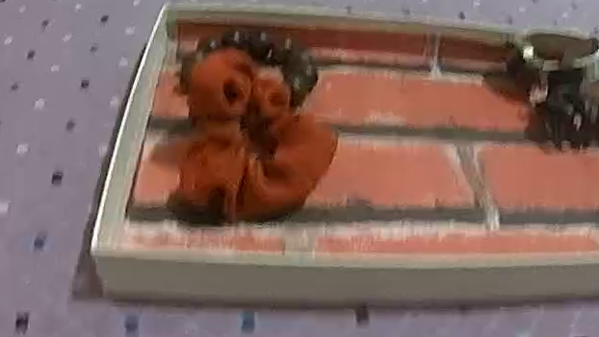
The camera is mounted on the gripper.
- the orange scrunchie @ 256,155 how wide
- ~3.0 in
- From this vantage point, how far off is the orange scrunchie @ 256,155?
- ~12.4 in
